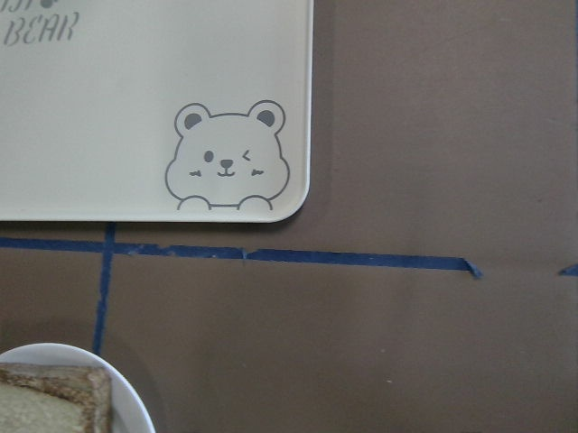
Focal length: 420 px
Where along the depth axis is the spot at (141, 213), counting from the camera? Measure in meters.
It's about 0.377 meters away.

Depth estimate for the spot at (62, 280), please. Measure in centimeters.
Roughly 38.3 centimeters from the viewpoint.

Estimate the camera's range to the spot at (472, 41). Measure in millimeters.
Roughly 354 millimeters.

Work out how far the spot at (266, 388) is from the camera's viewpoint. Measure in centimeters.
It's 34.3 centimeters away.

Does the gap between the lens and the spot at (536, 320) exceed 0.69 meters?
no

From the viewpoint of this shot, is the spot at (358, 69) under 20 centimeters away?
no

